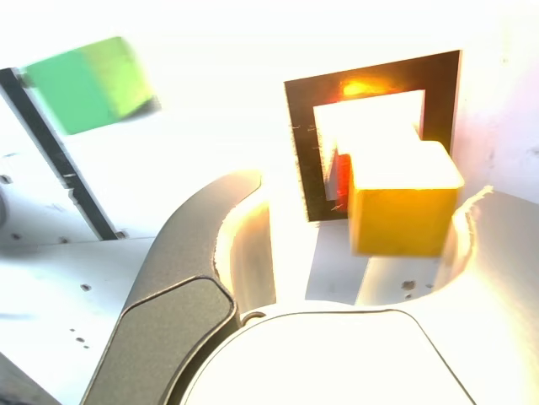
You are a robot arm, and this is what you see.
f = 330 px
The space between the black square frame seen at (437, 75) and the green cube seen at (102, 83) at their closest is 3.3 in.
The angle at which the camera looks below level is 54 deg.
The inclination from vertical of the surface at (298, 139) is 90 deg.
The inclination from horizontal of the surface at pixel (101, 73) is 88 deg.
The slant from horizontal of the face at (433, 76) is 0 deg.
